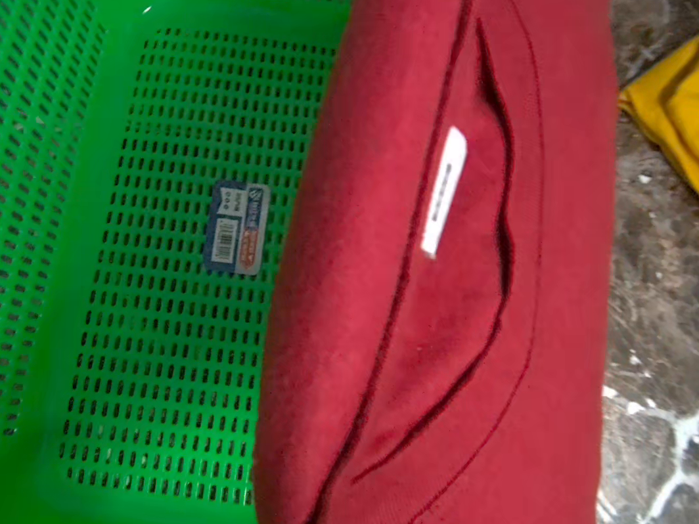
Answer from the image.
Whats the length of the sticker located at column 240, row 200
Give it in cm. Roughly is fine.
I make the sticker located at column 240, row 200 about 5 centimetres.
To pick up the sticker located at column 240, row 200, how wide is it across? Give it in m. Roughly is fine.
About 0.03 metres.
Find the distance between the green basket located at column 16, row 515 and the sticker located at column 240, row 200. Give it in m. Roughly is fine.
They're about 0.19 metres apart.
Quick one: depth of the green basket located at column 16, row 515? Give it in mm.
It's roughly 215 millimetres from the lens.
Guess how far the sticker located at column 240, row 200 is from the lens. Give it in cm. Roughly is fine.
27 centimetres.
